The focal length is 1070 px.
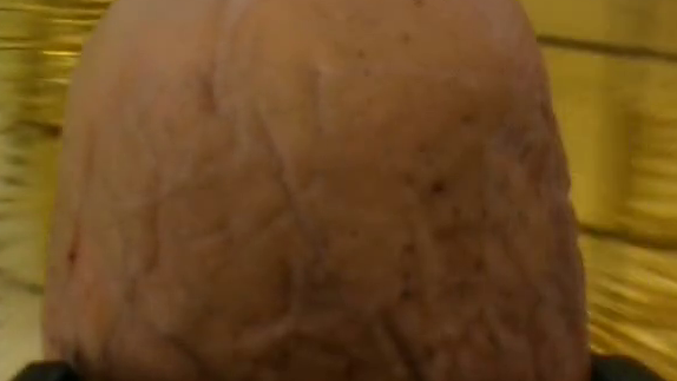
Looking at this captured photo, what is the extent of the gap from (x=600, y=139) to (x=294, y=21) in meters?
0.152

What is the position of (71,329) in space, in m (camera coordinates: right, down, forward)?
(-0.027, 0.014, 0.108)

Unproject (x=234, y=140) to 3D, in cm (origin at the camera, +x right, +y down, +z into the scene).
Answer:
(-0.9, -0.4, 9.6)

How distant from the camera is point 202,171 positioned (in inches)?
3.80

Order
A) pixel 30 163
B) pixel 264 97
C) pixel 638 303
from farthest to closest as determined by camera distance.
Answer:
pixel 30 163 > pixel 638 303 > pixel 264 97

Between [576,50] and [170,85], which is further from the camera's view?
[576,50]

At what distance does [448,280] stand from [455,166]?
0.010 metres

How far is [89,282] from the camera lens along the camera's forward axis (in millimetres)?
104

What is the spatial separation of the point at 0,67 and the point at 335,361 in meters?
0.187

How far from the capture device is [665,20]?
23.9 centimetres

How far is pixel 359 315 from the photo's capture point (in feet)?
0.311

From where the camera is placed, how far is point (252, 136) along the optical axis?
96 mm

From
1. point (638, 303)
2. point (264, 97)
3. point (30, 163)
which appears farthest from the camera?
point (30, 163)

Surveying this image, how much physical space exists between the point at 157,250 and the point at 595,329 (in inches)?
6.13

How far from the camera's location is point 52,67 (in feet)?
0.853

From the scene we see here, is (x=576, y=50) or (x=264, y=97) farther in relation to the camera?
(x=576, y=50)

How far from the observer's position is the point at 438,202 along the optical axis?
98mm

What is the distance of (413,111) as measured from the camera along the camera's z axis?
9.8 cm

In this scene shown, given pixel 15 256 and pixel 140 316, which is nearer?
pixel 140 316

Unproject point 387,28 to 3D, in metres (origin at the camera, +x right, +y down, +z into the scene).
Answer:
(0.005, -0.015, 0.100)

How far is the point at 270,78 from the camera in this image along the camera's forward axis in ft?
0.317

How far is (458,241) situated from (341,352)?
15 millimetres

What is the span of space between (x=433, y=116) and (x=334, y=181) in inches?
0.45
